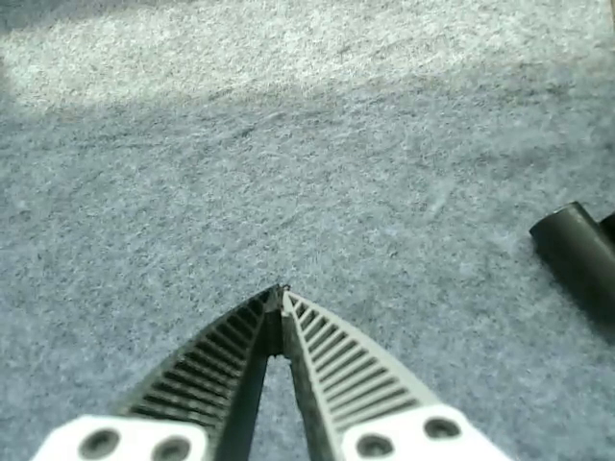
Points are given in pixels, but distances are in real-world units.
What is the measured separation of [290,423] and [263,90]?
0.143 meters

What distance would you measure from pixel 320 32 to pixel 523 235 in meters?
0.131

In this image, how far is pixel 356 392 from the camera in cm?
8.8

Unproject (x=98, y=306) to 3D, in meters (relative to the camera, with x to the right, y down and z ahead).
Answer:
(-0.088, 0.032, 0.183)

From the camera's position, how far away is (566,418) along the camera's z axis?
0.446 ft

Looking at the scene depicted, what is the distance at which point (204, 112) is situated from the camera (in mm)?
206

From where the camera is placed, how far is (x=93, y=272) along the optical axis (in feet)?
0.620

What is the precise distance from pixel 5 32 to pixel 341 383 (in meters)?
0.295

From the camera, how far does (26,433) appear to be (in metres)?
0.170

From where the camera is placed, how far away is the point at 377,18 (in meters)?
0.203

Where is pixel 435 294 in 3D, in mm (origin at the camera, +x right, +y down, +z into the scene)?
(46, 23, 156)

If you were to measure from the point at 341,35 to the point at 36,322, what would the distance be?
18.7 centimetres

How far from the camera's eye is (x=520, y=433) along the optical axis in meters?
0.137

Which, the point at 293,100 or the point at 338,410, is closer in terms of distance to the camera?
the point at 338,410

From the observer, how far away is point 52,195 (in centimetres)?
20.8

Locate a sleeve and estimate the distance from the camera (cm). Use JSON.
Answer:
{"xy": [577, 254], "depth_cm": 13.8}

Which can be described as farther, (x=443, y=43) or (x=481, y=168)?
(x=443, y=43)

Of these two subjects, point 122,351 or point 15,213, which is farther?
point 15,213
